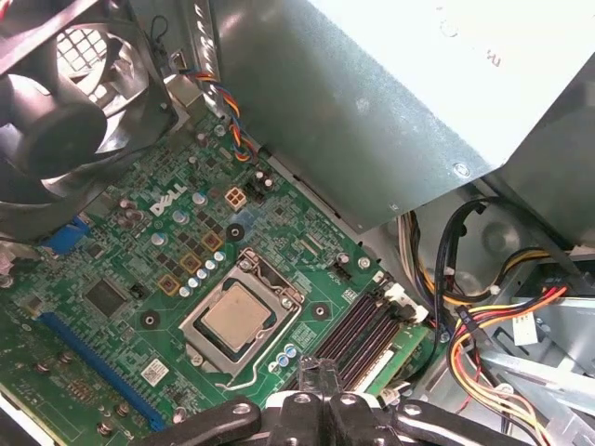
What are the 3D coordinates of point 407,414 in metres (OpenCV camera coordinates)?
(0.027, 0.047, 0.091)

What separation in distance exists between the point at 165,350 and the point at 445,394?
0.618 ft

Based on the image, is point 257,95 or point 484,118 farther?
point 257,95

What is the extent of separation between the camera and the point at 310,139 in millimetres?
197

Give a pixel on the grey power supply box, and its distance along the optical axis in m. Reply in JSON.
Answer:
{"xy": [372, 102], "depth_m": 0.134}

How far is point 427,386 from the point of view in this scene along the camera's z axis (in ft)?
0.820

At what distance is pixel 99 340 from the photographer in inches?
8.74

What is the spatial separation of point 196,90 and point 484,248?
0.765 feet

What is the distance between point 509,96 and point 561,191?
0.514ft

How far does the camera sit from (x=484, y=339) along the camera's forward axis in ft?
0.680

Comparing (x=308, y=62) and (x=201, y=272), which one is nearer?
(x=308, y=62)

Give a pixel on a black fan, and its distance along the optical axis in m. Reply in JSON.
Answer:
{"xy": [64, 121], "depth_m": 0.131}

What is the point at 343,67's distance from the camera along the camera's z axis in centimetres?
13.0

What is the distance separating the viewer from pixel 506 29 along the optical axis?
12.1cm

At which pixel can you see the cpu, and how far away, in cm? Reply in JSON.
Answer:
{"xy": [240, 319], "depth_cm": 22.8}

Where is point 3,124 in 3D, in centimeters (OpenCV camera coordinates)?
(-9.8, -3.4, 12.1)

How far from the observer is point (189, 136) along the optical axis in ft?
0.798

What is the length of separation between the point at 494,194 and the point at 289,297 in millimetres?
177

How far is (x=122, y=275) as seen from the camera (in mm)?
230

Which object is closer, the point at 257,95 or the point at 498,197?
the point at 257,95

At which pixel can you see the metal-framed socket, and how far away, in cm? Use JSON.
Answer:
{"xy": [200, 321], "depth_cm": 22.5}
